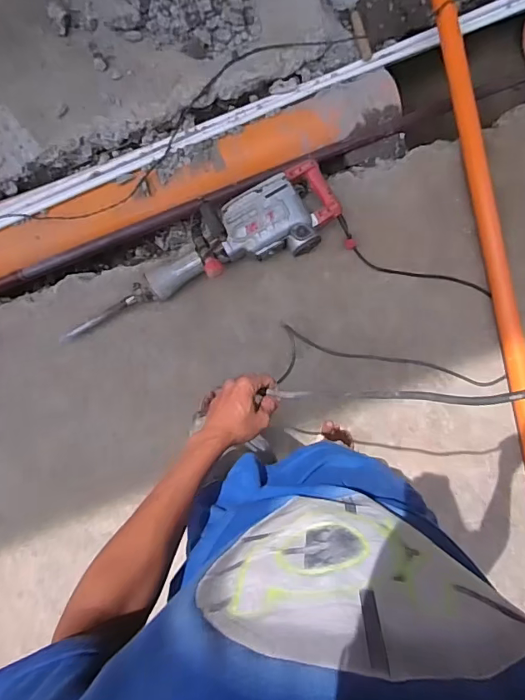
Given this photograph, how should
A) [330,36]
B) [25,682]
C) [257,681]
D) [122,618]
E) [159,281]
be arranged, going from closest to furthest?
[257,681], [25,682], [122,618], [159,281], [330,36]

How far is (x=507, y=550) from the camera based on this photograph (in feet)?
4.236

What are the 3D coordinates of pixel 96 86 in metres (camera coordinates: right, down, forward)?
(-0.504, -0.800, 1.430)

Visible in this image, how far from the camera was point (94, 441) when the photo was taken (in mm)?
1374

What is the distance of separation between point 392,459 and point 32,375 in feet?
3.562

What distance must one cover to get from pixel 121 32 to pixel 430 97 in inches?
37.68

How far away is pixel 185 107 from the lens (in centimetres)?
144.9

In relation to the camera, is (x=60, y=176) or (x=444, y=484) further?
(x=60, y=176)

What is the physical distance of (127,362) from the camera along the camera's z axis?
139.5 cm

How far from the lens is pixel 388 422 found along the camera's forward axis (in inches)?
53.80

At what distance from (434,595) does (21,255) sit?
5.118 feet

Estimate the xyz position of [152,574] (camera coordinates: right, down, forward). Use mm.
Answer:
(-104, 213, 446)

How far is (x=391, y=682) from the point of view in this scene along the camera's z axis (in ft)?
0.748

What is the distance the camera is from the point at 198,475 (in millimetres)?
527

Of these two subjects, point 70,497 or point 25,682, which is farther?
point 70,497

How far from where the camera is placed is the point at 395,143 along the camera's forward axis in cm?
149.0

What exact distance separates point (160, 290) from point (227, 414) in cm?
82.4

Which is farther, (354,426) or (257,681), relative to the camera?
(354,426)

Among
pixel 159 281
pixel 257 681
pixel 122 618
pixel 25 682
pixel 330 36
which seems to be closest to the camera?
pixel 257 681

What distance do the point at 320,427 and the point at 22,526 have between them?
91.8 cm

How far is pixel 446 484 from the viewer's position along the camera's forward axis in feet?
4.396

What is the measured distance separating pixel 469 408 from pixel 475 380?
0.082 metres

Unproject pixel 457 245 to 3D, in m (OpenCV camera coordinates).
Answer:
(0.561, -0.301, 1.360)
